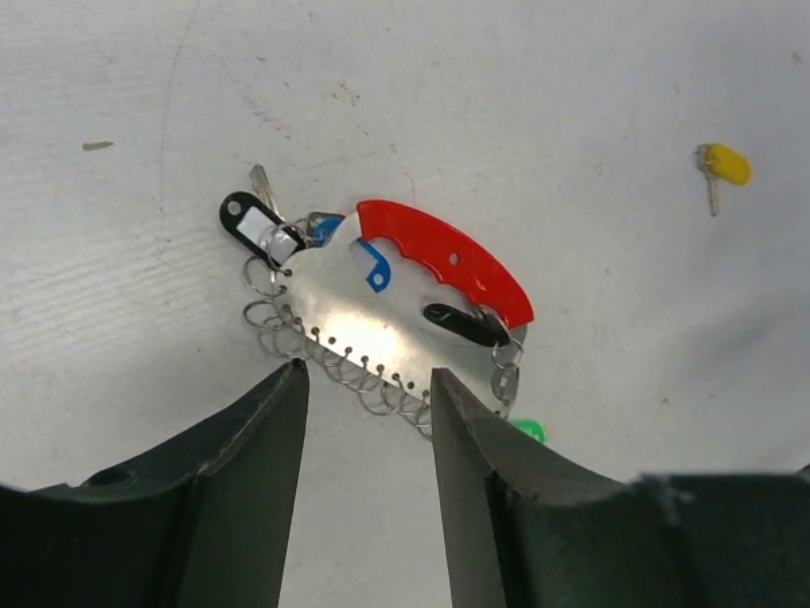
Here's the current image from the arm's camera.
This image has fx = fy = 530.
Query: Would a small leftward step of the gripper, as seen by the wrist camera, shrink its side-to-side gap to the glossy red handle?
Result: no
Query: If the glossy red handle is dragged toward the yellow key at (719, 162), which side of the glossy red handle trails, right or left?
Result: left
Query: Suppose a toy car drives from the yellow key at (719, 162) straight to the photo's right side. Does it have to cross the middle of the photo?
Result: no
